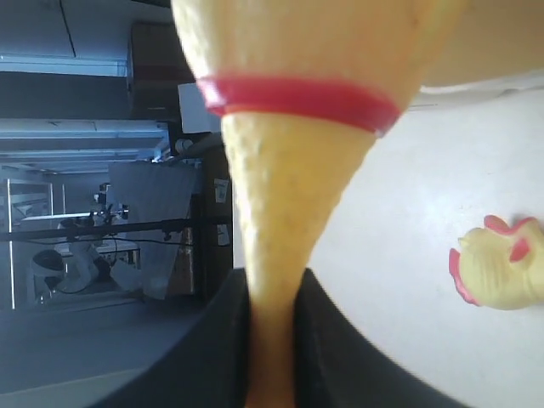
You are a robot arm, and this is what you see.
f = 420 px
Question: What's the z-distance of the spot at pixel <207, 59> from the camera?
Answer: Roughly 3.3 inches.

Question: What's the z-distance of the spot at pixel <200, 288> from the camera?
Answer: Roughly 77.9 inches.

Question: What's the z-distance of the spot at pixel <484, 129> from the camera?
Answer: Roughly 11.7 inches.

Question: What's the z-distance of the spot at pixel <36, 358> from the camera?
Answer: Roughly 62.5 inches.

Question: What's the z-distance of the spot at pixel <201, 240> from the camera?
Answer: Roughly 77.8 inches.

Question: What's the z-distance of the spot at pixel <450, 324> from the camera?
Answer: Roughly 13.0 inches.

